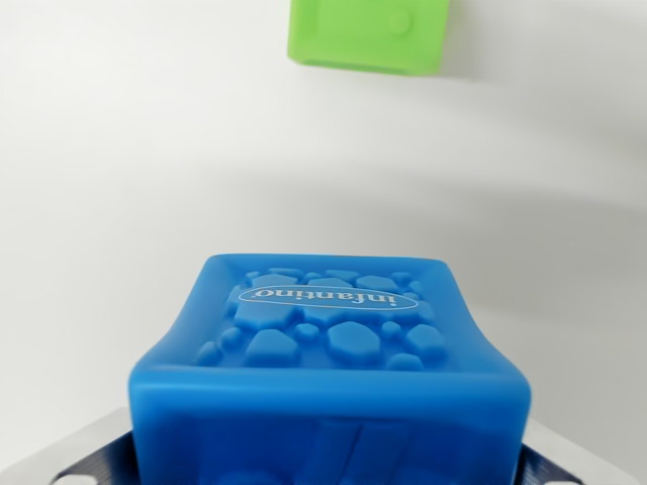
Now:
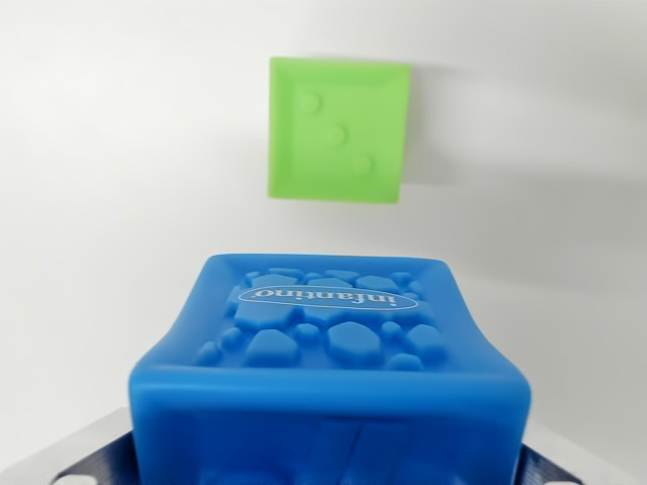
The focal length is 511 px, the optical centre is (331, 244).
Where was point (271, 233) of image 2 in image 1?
[284, 131]
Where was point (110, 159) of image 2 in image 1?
[108, 33]
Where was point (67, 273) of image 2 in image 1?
[53, 166]
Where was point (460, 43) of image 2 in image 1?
out of view
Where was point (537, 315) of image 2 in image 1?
[572, 239]
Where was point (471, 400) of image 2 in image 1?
on the gripper
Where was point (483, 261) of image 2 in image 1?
[518, 174]
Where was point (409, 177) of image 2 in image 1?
[443, 71]
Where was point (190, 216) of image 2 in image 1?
[195, 106]
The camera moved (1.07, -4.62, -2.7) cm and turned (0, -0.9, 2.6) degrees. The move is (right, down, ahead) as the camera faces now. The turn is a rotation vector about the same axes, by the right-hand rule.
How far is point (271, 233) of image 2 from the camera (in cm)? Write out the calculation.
Match in image 1: (284, 131)
Lens distortion: small
Without the rotation = (284, 131) rotated by (0, 0.9, -2.6) degrees = (287, 133)
Shift in y = 133 − 233 = -100 px
Pixels from centre = 133 − 244 = -111 px
Depth = (focal length × move down − pixels from centre × move ahead) ÷ shift = (511 × (-4.62) − (-111) × (-2.7)) ÷ (-100) = (-2360.82 − 299.7) ÷ (-100) = -2660.52 ÷ (-100) = 26.6 cm
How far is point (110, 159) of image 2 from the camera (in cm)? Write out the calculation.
Match in image 1: (108, 33)
Lens distortion: small
Without the rotation = (108, 33) rotated by (0, 0.9, -2.6) degrees = (108, 45)
Shift in y = 45 − 159 = -114 px
Pixels from centre = 45 − 244 = -199 px
Depth = (focal length × move down − pixels from centre × move ahead) ÷ shift = (511 × (-4.62) − (-199) × (-2.7)) ÷ (-114) = (-2360.82 − 537.3) ÷ (-114) = -2898.12 ÷ (-114) = 25.4 cm
